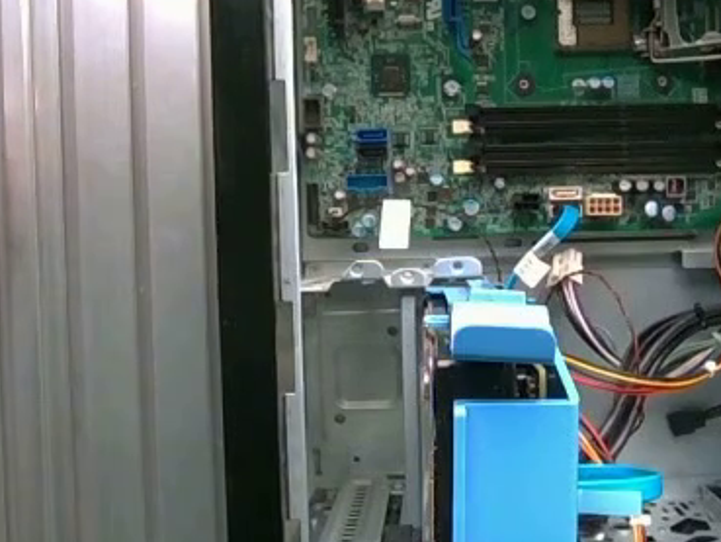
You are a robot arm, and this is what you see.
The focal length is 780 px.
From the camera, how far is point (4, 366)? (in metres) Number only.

0.462

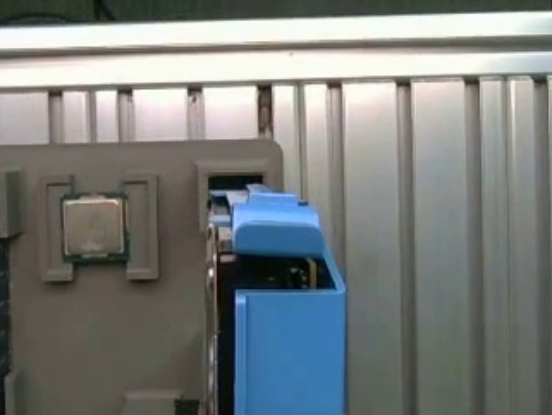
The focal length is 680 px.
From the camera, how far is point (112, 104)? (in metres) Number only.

0.382

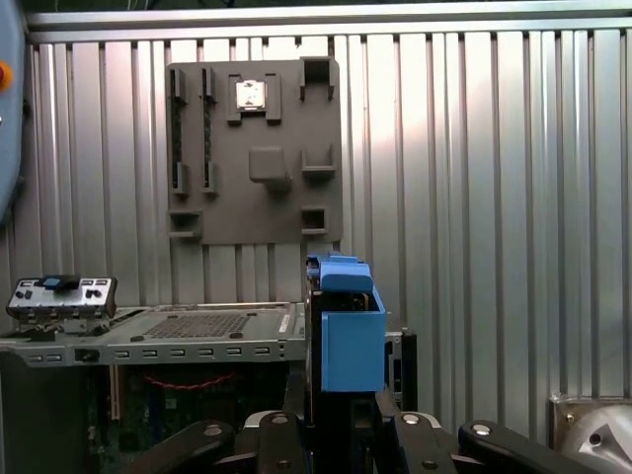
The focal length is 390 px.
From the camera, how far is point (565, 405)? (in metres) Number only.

0.474

